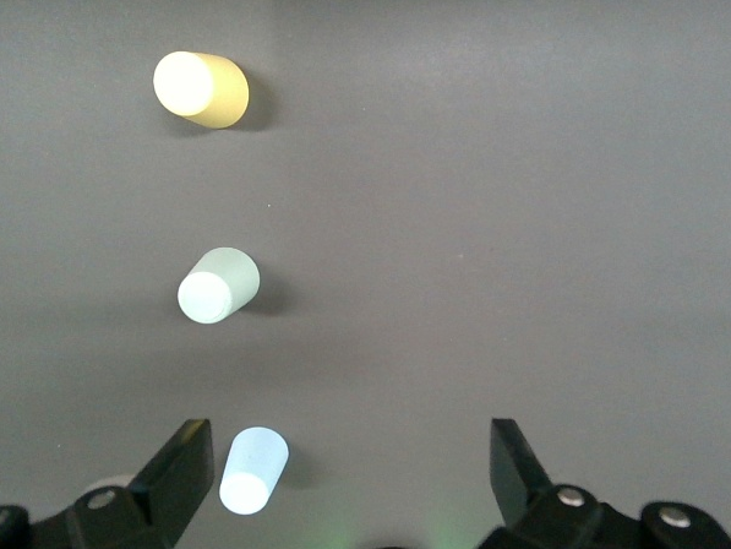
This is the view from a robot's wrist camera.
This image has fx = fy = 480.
The camera depth at the spot at (82, 190) is 54.7 cm.
The spot at (246, 255) has a depth from the camera of 56.6 cm.
The straight-line distance between the spot at (434, 536) and the spot at (82, 190) is 64.6 cm.
As the crow flies, the spot at (195, 79) to the spot at (246, 255) is 20.7 cm.
